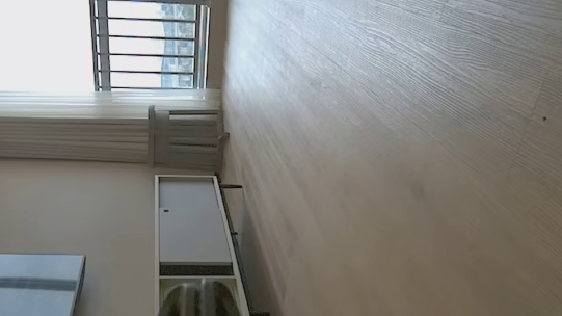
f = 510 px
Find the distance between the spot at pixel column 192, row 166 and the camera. About 3.73 meters.
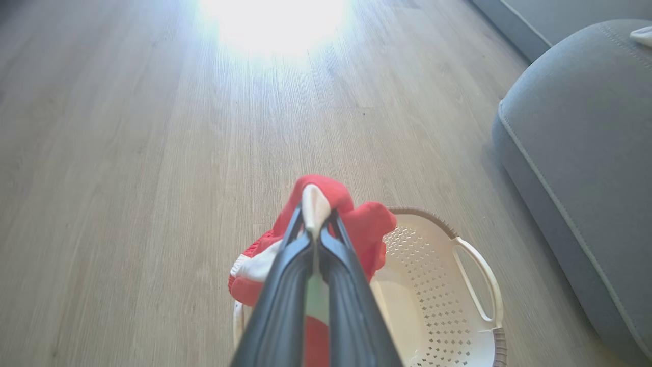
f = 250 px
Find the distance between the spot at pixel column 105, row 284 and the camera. About 0.41 meters.
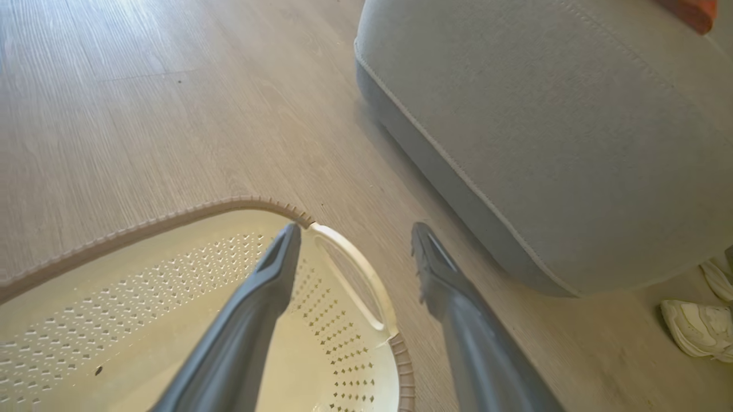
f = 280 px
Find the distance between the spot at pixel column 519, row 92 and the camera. About 0.32 meters.
